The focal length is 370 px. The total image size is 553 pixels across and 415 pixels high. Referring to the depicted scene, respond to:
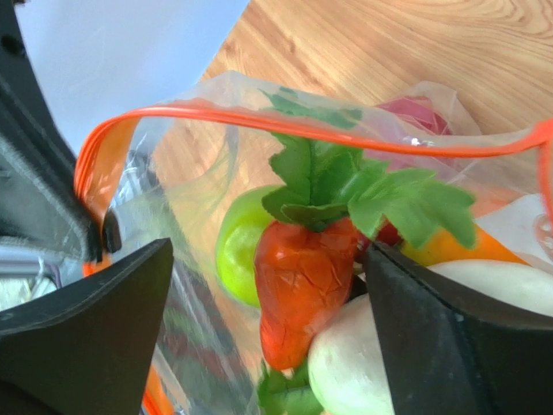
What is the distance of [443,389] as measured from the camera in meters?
0.08

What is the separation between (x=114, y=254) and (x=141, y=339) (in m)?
0.03

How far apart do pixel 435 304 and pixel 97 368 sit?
81 mm

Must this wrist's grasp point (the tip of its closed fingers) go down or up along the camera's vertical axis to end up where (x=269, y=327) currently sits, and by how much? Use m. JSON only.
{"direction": "down", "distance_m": 0.041}

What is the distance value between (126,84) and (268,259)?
0.45 metres

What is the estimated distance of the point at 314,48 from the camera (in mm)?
381

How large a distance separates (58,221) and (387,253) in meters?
0.10

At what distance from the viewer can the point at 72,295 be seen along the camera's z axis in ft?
0.29

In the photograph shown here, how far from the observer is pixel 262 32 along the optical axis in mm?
435

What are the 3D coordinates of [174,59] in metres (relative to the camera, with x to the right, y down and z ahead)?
(-0.141, -0.203, 0.505)

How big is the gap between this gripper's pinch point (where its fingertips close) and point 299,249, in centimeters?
1.4

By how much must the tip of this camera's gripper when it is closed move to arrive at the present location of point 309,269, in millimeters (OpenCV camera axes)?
(17, 8, 1)

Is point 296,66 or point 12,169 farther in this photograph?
point 296,66

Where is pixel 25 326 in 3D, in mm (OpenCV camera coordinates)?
(-45, 21, 65)

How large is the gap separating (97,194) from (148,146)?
0.49m

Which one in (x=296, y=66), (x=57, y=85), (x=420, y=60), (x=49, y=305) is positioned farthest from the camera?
(x=57, y=85)

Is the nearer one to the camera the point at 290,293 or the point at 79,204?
the point at 79,204

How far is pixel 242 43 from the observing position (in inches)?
17.91

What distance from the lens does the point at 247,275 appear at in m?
0.20

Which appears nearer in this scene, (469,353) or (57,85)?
(469,353)

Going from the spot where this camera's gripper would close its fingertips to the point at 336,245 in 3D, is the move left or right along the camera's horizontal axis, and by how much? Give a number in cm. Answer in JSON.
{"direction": "right", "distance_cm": 2.9}

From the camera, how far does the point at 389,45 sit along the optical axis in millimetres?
327

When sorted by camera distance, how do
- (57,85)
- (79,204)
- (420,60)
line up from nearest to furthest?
1. (79,204)
2. (420,60)
3. (57,85)

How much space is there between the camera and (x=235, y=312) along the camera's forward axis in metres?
0.40

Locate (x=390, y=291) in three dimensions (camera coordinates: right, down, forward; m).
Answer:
(0.036, 0.026, 0.118)

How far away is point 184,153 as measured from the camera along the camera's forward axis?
0.50 metres

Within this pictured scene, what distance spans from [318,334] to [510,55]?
0.783ft
